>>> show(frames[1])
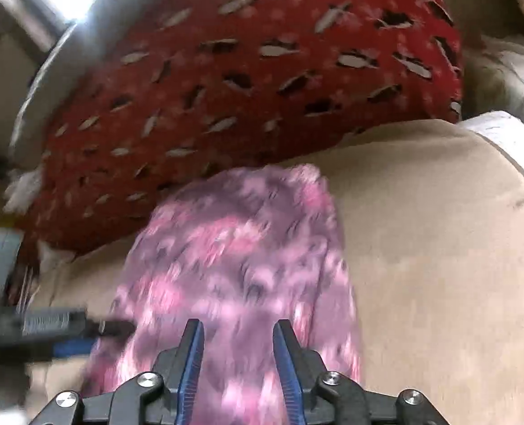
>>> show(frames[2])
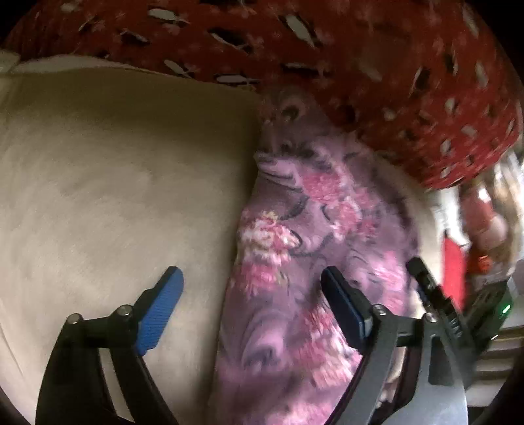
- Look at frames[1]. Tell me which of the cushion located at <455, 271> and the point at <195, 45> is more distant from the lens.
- The point at <195, 45>.
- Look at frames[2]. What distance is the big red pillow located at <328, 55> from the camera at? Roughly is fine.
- Approx. 0.14m.
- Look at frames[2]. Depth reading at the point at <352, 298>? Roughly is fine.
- Approx. 0.08m.
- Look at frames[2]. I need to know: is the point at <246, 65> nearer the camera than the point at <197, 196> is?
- No.
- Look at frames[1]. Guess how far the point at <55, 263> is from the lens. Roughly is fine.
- Approx. 0.58m.
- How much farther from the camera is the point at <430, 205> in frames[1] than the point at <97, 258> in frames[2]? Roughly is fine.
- 0.08m.
